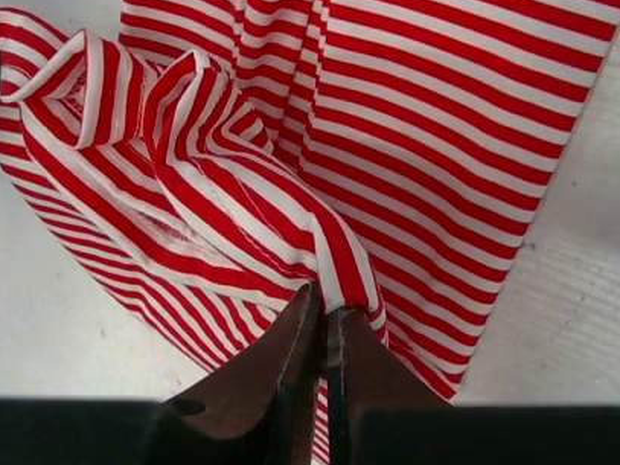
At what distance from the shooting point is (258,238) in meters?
0.16

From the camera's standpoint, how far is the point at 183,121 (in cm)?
19.4

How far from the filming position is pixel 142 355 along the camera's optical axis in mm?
354

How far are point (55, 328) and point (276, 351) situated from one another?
0.35 meters

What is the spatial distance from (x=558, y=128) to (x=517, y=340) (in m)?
0.08

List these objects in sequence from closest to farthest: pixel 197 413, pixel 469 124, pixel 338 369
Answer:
pixel 197 413 < pixel 338 369 < pixel 469 124

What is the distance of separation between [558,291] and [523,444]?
0.19m

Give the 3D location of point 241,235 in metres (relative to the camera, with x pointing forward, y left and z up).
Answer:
(0.168, 0.019, -0.001)

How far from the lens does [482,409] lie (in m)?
0.03

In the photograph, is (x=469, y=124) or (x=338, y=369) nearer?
(x=338, y=369)

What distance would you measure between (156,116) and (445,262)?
113 mm

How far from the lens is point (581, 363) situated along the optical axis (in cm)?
20.3

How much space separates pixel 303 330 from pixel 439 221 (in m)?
0.12

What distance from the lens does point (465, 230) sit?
8.33 inches

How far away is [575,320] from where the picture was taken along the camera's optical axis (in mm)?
200

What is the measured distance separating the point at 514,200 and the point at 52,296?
313 millimetres

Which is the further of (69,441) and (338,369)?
(338,369)

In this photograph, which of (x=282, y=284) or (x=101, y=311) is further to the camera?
(x=101, y=311)

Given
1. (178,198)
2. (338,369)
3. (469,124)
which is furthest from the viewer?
(469,124)

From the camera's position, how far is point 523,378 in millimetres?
217

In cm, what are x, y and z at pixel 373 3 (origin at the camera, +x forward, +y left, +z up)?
(20.6, -2.2, 7.9)

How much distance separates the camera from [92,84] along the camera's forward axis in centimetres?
20.2

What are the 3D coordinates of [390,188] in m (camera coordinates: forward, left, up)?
(0.223, -0.030, 0.017)
